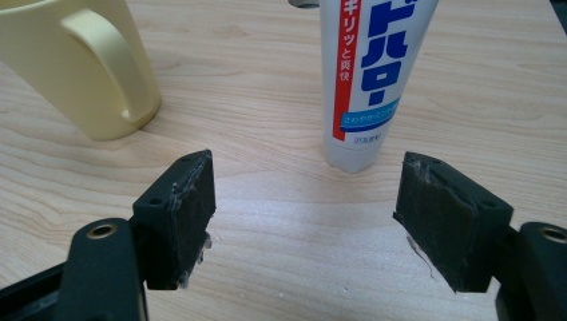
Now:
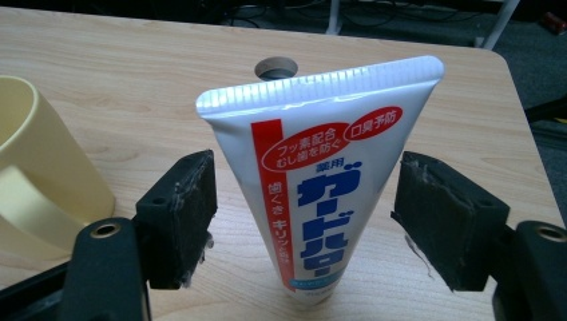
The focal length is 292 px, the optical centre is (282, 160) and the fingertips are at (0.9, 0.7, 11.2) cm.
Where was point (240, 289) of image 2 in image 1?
[284, 161]
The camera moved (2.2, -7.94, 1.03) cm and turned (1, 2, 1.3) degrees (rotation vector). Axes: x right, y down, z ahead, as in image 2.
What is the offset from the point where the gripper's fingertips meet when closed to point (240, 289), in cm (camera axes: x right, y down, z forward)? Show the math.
Match in image 1: (284, 161)
Lens distortion: small
Corrected for the turn = (284, 161) rotated by (-1, -2, -1.3) degrees = (274, 166)
Shift in y = 166 − 289 = -123 px
Pixels from centre = 166 − 160 = 6 px
Depth = (focal length × move down − pixels from centre × move ahead) ÷ shift = (292 × (-7.94) − 6 × 1.03) ÷ (-123) = (-2318.48 − 6.18) ÷ (-123) = -2324.66 ÷ (-123) = 18.9 cm
Right of the camera = (x − centre x) × depth ÷ focal length = (240 − 282) × 18.9 ÷ 292 = -2.7 cm
Down from the camera = (y − centre y) × depth ÷ focal length = (289 − 160) × 18.9 ÷ 292 = 8.3 cm
Offset = (right, down, depth) − fingertips = (-2.7, 8.3, 18.9) − (0.9, 0.7, 11.2) = (-3.6, 7.6, 7.7) cm
Between the fingers? no
